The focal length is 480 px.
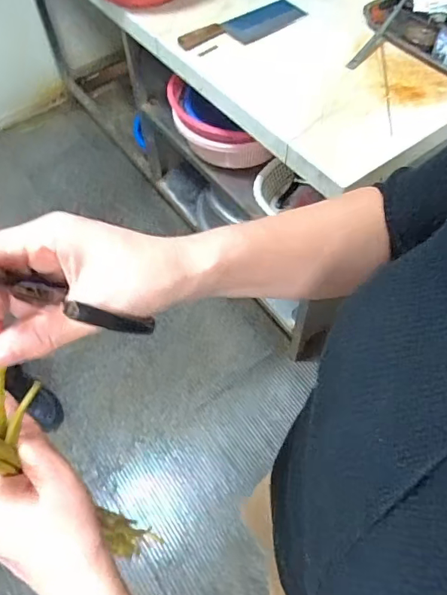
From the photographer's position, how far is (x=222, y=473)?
4.441ft

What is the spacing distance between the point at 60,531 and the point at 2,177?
2.042 metres

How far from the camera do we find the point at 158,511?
4.256 feet

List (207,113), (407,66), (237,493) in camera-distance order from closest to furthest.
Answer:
(407,66), (207,113), (237,493)

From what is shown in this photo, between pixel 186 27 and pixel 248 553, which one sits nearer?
pixel 186 27

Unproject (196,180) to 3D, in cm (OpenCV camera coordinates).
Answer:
(-9.0, -39.4, 157.4)

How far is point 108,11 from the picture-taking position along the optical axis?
43.31 inches

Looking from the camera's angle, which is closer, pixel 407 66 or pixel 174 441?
pixel 407 66

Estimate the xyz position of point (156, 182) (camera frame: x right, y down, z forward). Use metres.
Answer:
(-0.236, -0.407, 1.661)

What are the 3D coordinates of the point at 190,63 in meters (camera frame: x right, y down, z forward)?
(-0.069, -0.490, 0.967)

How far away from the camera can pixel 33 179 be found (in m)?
2.088

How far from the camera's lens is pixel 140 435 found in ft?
4.540

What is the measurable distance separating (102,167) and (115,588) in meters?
1.747

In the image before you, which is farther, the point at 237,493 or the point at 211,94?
the point at 237,493

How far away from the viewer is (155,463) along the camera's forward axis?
1356 mm

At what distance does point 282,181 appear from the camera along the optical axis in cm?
117.8

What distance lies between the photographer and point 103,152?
182.8cm

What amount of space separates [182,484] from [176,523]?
0.094 meters

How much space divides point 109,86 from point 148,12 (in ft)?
3.931

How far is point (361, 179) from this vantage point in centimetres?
77.7

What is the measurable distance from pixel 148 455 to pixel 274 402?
0.390 m

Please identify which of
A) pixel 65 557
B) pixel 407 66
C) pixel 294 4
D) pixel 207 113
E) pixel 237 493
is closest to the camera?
pixel 65 557

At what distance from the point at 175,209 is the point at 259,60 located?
28.58 inches
